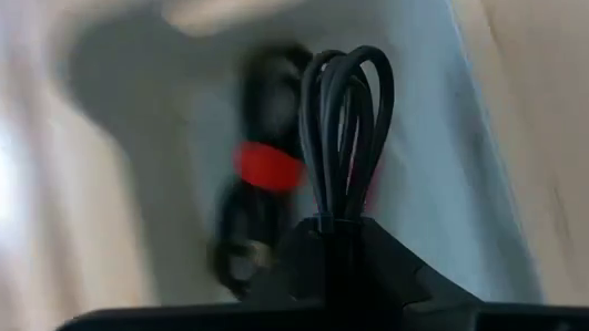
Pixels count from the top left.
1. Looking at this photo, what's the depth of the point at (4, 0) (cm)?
25.0 centimeters.
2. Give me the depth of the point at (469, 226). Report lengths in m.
0.180 meters.
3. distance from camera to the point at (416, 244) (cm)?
18.4 centimeters.
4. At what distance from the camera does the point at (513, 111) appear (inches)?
7.1 inches.
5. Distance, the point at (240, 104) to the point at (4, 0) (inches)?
7.1 inches.
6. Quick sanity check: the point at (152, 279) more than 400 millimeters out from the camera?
No.
